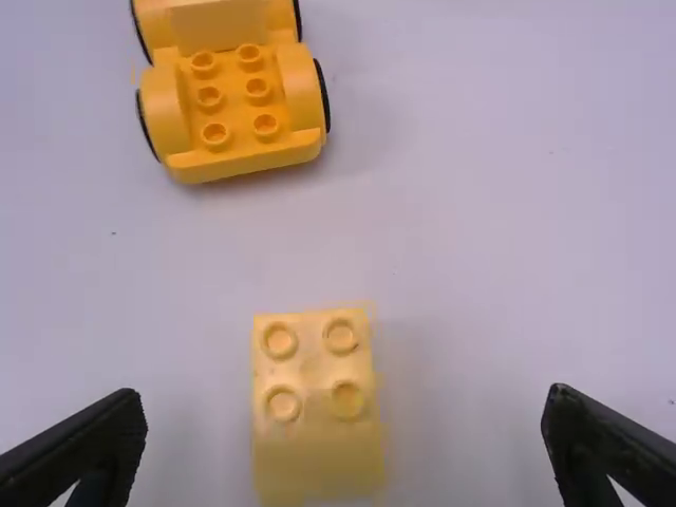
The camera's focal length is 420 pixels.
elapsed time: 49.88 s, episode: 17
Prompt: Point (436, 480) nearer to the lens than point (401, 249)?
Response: Yep

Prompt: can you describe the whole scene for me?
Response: a pale yellow toy block with four studs sits on a plain, light surface. farther back there's an orange-yellow toy vehicle base with dark-edged wheels, partly cut off by the top of the photo. two black gripper fingers poke in from the lower left and right.

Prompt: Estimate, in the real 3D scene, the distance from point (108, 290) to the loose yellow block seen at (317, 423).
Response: ~3.3 in

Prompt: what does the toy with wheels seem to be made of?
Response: it looks like it's made of plastic.

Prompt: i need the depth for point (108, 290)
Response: ~5.3 in

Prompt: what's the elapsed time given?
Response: the elapsed time is 49.88 s.

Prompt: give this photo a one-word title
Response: toys

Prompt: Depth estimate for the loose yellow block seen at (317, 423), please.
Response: ~4.0 in

